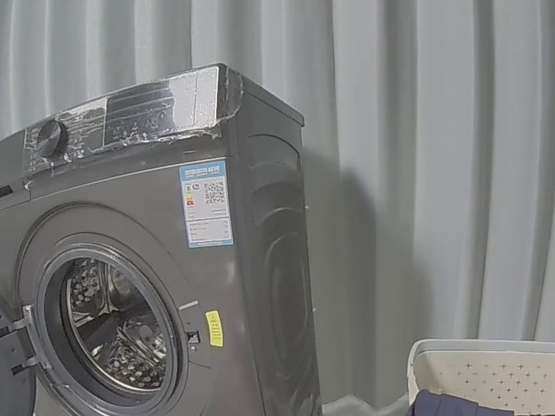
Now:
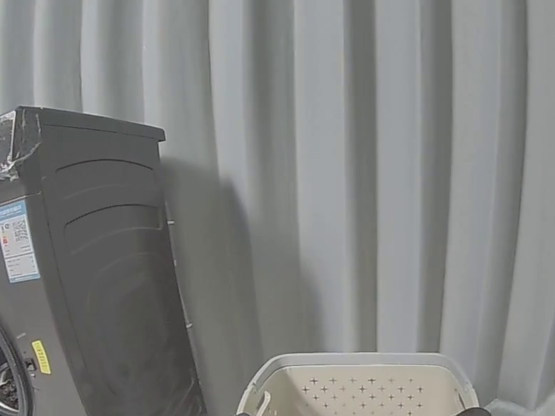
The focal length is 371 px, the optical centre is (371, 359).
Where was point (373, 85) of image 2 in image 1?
[493, 93]
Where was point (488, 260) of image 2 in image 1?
out of view
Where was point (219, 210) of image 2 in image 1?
[337, 200]
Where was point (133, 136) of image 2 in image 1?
[286, 117]
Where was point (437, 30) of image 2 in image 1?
[553, 47]
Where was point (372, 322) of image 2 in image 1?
[476, 316]
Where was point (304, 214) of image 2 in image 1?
[421, 209]
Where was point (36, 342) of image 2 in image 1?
[210, 313]
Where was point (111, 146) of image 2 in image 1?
[277, 124]
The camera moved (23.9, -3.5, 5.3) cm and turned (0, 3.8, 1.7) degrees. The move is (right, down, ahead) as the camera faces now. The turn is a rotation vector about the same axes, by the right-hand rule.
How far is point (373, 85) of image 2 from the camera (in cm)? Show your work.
Match in image 1: (493, 93)
Lens distortion: too large to triangulate
Depth ≈ 78.5 cm
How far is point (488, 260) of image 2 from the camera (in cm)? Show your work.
Match in image 1: out of view, so can't triangulate
Depth ≈ 93.5 cm
